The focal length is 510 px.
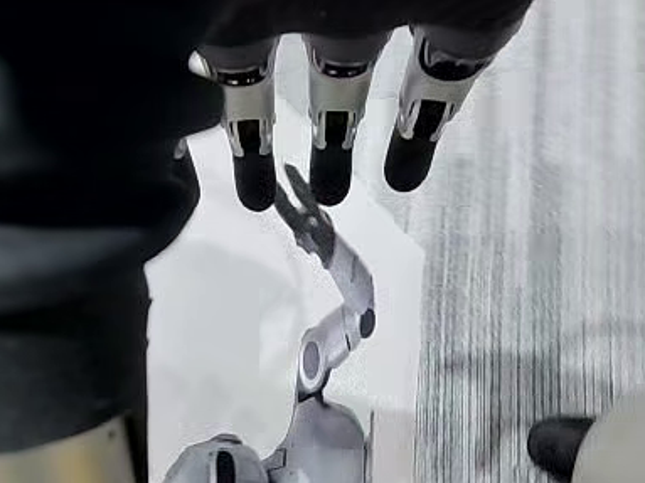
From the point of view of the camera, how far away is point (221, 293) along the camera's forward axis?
0.242 meters

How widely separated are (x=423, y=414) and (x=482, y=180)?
0.870ft

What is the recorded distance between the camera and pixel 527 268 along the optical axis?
0.534 meters

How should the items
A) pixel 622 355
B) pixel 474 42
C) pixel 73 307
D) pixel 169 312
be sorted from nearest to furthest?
pixel 73 307 < pixel 474 42 < pixel 169 312 < pixel 622 355

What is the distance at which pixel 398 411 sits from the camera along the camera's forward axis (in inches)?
19.27

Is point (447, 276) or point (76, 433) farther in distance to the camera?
point (447, 276)

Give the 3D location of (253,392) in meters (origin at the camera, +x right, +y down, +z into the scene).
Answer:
(-0.036, 0.079, 0.258)

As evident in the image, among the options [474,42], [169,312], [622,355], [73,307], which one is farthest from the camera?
[622,355]

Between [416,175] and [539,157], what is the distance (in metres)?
0.441

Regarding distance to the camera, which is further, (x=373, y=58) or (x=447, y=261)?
(x=447, y=261)

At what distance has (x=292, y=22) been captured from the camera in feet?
0.232

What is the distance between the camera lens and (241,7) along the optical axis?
0.064 m

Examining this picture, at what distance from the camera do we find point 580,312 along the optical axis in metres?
0.507

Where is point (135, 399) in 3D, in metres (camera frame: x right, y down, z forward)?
(-0.026, 0.022, 0.066)

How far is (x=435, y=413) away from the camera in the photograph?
536mm

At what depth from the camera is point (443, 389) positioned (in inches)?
21.18

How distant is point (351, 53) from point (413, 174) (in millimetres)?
69

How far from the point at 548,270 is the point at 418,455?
23.7cm

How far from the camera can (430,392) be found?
54.3 cm

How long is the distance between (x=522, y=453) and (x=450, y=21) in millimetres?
517

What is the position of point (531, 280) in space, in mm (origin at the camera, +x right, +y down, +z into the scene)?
(215, 41, 531)

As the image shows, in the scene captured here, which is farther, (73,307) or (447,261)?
(447,261)

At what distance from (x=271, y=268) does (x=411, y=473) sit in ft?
1.160
